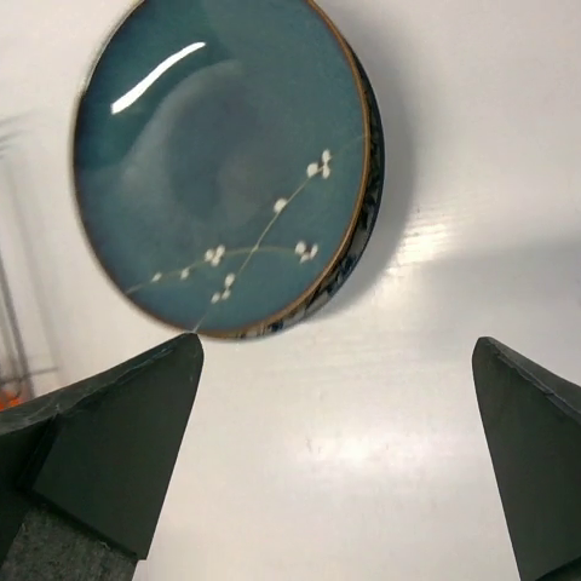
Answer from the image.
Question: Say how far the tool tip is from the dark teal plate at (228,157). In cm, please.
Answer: 18.8

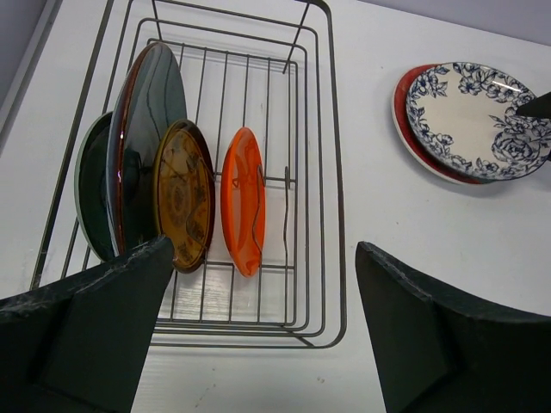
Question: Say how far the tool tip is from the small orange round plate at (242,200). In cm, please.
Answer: 15.9

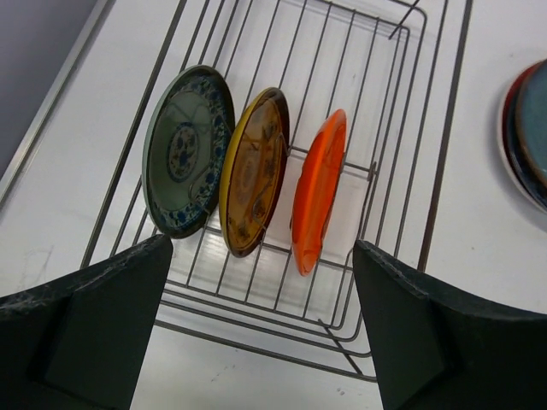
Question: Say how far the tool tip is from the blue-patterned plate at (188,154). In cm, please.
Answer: 18.0

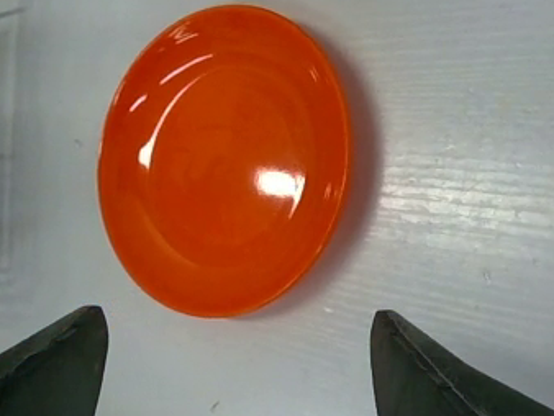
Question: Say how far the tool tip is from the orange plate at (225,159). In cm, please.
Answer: 18.0

